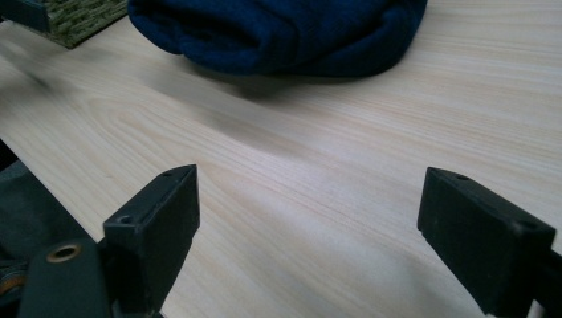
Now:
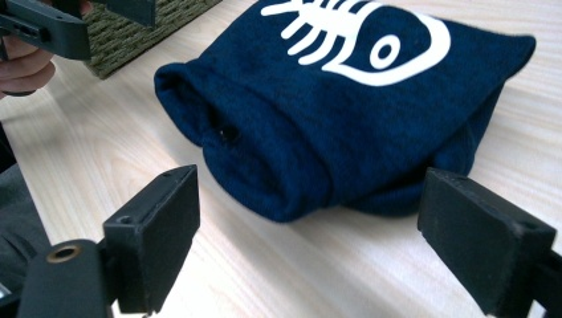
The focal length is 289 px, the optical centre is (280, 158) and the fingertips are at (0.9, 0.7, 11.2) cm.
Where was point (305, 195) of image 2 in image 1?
[275, 34]
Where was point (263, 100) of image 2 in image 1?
out of view
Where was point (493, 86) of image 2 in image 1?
out of view
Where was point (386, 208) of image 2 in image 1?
[348, 62]
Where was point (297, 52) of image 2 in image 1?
out of view
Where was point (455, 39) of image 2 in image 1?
out of view
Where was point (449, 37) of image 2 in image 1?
out of view
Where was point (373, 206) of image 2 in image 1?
[336, 59]
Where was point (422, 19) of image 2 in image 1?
out of view
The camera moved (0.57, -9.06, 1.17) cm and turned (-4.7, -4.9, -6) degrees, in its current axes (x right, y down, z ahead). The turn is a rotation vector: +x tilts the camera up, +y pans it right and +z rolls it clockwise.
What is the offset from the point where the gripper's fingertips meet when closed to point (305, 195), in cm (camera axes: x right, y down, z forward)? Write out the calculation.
Match in image 1: (275, 34)
Lens distortion: small
With the camera's turn undone = (275, 34) rotated by (4.7, 4.9, 6) degrees = (315, 6)
Disparity in y = 6 - 195 = -189 px
Pixels from centre = 6 - 158 = -152 px
Depth = (focal length * move down - pixels from centre * move ahead) / disparity = (289 * (-9.06) - (-152) * 1.17) / (-189) = (-2618.34 - (-177.84)) / (-189) = -2440.5 / (-189) = 12.9 cm
Right of the camera = (x - centre x) * depth / focal length = (305 - 280) * 12.9 / 289 = 1.1 cm
Down from the camera = (y - centre y) * depth / focal length = (195 - 158) * 12.9 / 289 = 1.7 cm
From the fingertips = (right, down, depth) - fingertips = (1.1, 1.7, 12.9) - (0.9, 0.7, 11.2) = (0.2, 1.0, 1.7) cm
Between the fingers? maybe
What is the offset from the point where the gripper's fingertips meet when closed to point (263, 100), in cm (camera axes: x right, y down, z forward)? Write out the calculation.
Match in image 1: out of view, so can't triangulate
Depth by eye ~ 17.4 cm
Right of the camera = (x - centre x) * depth / focal length = (263 - 280) * 17.4 / 289 = -1.0 cm
Down from the camera = (y - centre y) * depth / focal length = (100 - 158) * 17.4 / 289 = -3.5 cm
From the fingertips = (right, down, depth) - fingertips = (-1.0, -3.5, 17.4) - (0.9, 0.7, 11.2) = (-1.9, -4.2, 6.2) cm
Between the fingers? no
